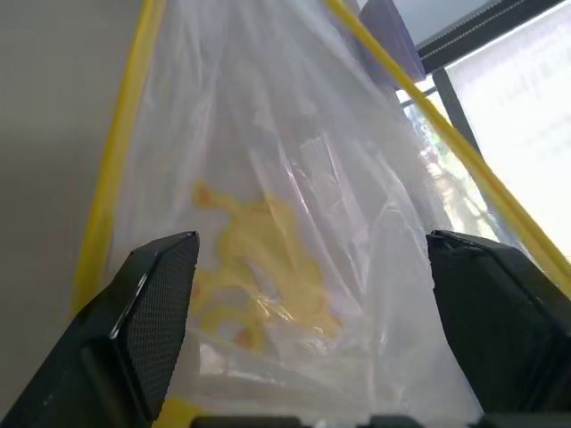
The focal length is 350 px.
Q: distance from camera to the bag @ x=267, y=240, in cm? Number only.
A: 16.2
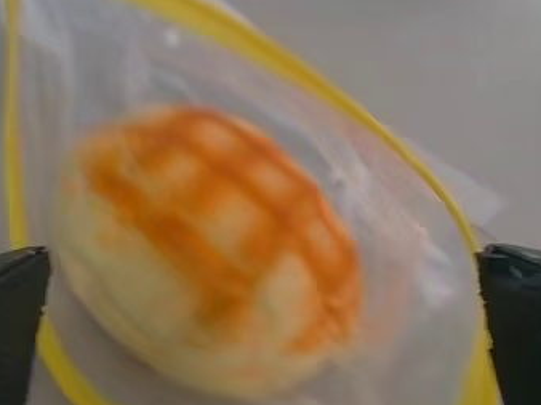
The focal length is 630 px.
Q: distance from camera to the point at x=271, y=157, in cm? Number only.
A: 16.4
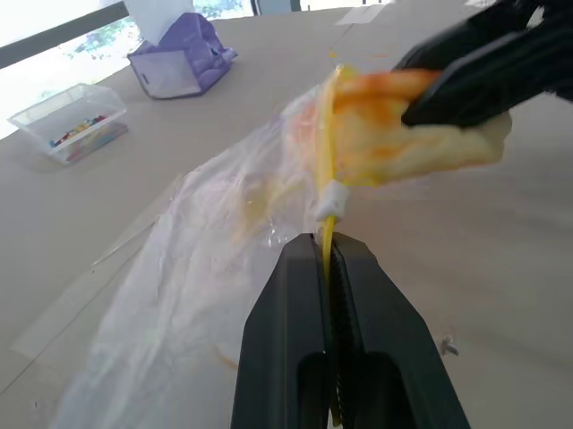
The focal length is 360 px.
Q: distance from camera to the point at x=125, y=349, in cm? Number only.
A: 20.0
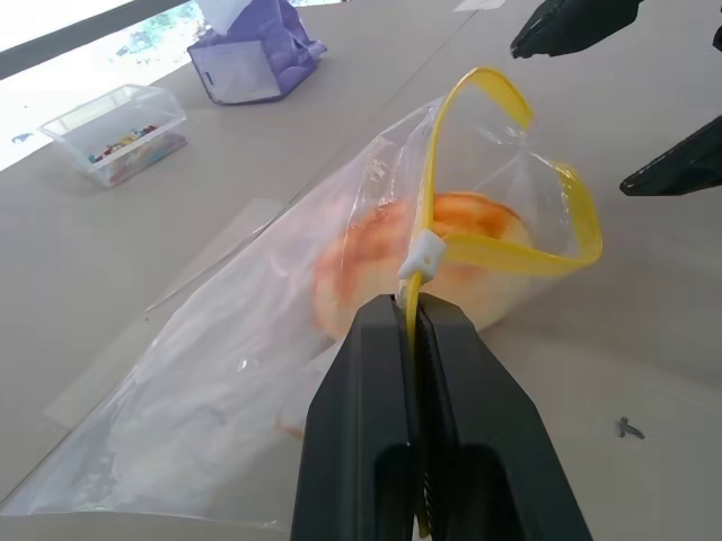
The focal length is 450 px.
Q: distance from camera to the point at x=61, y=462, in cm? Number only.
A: 19.3
